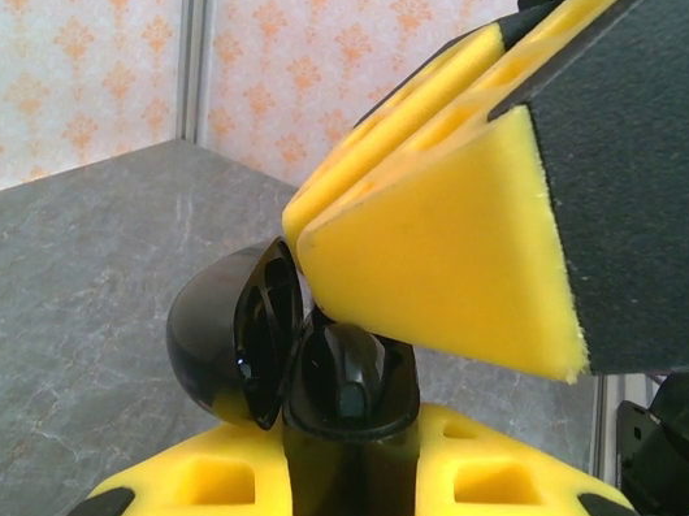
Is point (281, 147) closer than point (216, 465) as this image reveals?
No

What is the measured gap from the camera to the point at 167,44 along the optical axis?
788mm

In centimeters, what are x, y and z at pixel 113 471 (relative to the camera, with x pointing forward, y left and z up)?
(35.3, 15.8, -14.6)

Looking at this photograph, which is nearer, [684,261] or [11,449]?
[684,261]

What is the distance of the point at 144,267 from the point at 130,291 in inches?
1.72

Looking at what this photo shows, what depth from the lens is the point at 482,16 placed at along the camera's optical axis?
63.0cm

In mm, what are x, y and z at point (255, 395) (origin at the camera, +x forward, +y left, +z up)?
(69, 12, -18)

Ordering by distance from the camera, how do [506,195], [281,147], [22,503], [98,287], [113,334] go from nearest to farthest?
1. [506,195]
2. [22,503]
3. [113,334]
4. [98,287]
5. [281,147]

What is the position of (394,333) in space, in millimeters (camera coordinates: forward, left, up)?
(75, -7, -11)

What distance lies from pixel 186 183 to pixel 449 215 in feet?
2.330

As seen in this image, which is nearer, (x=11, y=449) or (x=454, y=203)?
(x=454, y=203)

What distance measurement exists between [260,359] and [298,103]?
2.517ft

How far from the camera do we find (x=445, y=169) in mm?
60

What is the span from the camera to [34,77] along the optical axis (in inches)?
24.50

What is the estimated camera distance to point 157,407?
40.4 cm

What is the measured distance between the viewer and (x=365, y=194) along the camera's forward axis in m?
0.070

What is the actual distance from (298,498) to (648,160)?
0.207ft

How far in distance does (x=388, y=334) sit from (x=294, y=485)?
25mm

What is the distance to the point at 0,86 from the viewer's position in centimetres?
59.0

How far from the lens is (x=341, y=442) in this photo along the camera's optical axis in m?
0.066

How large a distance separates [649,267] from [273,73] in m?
0.800

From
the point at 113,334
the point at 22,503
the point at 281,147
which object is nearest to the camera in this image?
the point at 22,503

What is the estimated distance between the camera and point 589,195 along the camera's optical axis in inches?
2.26
